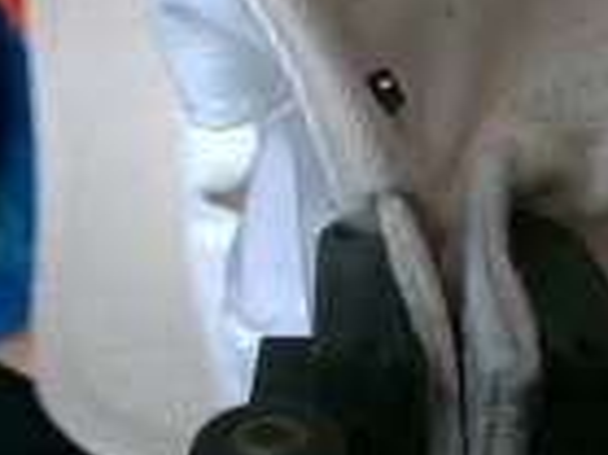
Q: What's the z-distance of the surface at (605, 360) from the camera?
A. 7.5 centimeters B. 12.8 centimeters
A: A
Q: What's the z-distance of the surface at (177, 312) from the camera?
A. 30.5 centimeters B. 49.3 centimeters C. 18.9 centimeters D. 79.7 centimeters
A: A
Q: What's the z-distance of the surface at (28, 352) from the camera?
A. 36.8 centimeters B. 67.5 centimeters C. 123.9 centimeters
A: A
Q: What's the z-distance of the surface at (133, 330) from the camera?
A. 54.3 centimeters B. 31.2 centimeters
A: B
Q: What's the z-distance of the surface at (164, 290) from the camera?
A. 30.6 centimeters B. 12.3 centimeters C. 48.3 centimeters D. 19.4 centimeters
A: A
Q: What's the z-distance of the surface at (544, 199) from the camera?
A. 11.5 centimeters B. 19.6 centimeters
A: A
